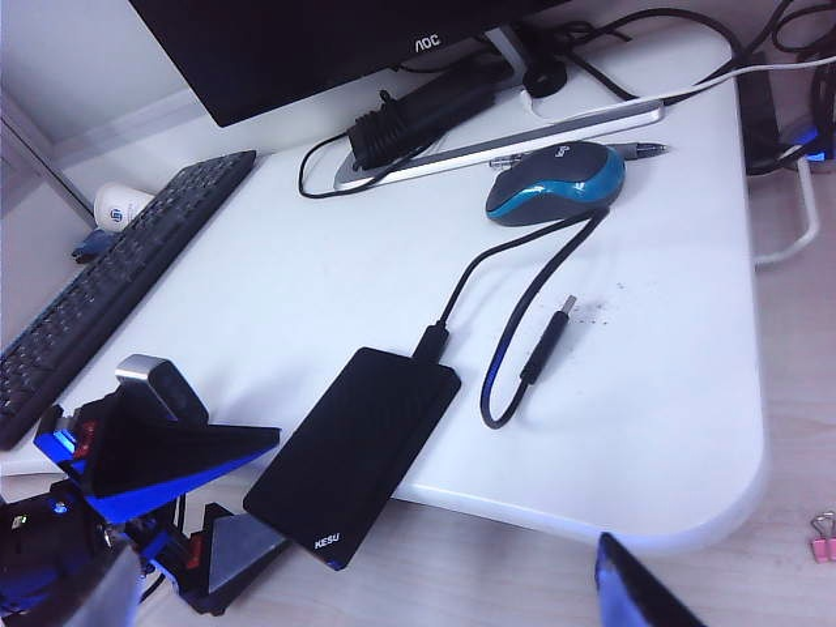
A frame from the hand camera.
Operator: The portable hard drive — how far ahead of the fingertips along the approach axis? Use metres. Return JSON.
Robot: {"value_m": 0.166}
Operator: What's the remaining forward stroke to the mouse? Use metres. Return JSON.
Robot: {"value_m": 0.309}
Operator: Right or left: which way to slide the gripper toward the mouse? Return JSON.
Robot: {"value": "right"}
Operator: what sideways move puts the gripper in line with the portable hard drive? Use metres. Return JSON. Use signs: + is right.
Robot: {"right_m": -0.032}
